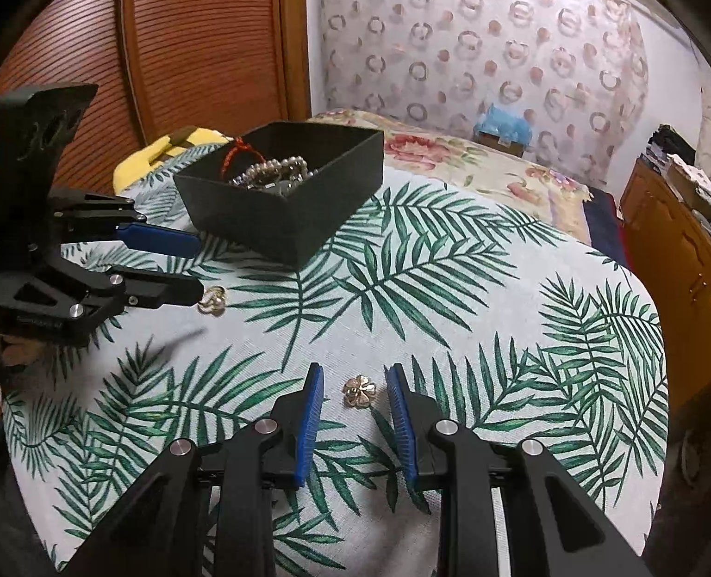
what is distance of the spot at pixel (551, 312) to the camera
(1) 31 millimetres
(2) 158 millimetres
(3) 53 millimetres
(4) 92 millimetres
(2)
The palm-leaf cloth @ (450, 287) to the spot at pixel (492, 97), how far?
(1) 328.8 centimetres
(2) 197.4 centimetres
(2)
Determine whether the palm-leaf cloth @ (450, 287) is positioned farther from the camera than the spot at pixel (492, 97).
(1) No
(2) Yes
(1)
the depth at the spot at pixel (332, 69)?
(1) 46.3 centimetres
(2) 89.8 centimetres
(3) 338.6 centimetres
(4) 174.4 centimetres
(4)
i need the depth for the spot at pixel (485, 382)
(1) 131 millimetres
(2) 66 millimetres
(1)
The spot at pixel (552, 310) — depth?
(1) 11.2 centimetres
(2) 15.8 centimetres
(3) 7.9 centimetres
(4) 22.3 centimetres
(2)
